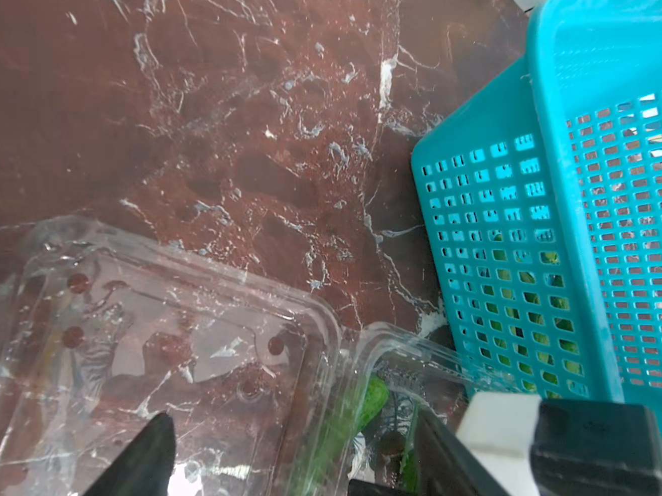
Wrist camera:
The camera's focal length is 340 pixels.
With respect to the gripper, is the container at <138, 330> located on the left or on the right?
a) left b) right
a
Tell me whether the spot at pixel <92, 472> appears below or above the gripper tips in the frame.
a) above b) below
b
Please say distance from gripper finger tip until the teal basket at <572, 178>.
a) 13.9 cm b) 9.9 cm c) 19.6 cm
a
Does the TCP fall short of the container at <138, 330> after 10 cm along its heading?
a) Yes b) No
b
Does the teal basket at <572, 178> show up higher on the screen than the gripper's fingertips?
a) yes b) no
a
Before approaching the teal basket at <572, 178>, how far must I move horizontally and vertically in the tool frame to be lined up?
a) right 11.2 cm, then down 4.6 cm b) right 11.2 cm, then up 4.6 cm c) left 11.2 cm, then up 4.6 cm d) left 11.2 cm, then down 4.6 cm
b
